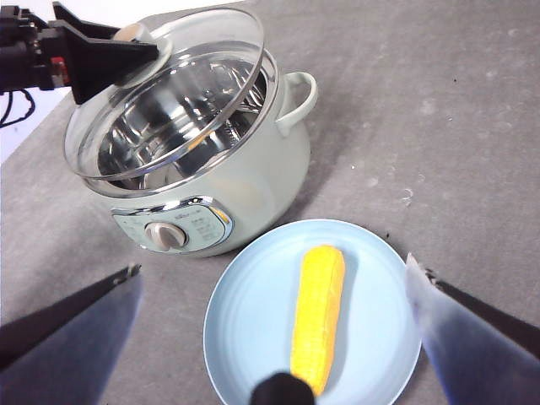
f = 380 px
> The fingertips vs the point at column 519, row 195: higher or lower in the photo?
lower
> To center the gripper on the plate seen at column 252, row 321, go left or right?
left
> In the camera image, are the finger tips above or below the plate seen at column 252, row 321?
above
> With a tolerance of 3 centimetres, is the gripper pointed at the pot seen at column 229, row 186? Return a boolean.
false
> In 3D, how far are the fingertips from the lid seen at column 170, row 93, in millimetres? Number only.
398
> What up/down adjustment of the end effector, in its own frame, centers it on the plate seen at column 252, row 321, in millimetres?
173 down
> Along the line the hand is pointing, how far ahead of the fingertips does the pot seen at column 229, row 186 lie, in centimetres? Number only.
22.2
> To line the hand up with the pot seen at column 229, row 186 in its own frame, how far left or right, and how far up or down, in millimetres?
44 left and 44 down
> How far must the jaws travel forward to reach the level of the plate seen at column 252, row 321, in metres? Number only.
0.192
